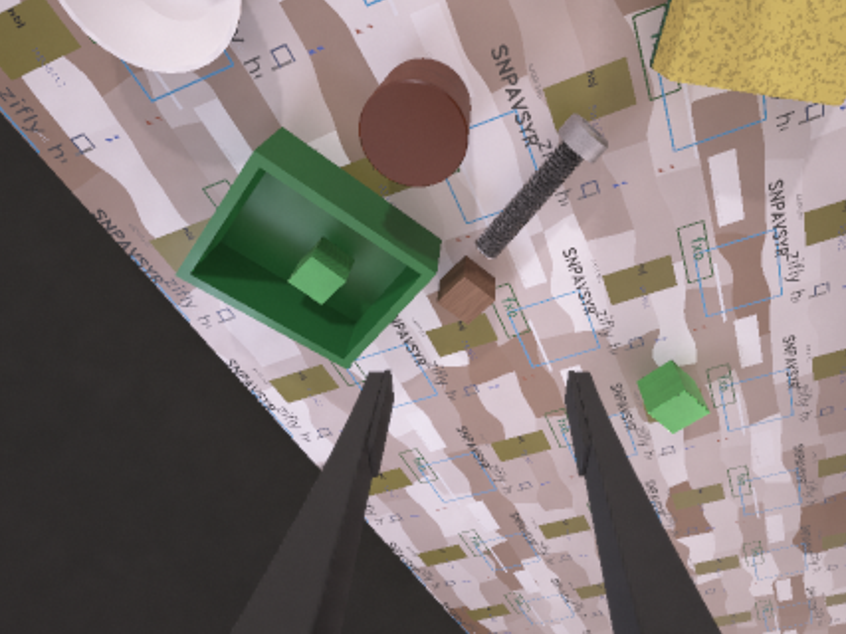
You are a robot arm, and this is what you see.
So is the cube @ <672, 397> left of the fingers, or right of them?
Right, that's it.

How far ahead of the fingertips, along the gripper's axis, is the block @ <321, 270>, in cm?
Close to 17.8 cm.

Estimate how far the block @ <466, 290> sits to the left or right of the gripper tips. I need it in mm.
I'd say 12 mm left.

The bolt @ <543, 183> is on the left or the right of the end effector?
Right!

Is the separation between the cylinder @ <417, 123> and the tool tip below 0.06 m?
No.

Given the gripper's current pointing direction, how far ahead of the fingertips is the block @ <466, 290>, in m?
0.180 m from the fingertips.

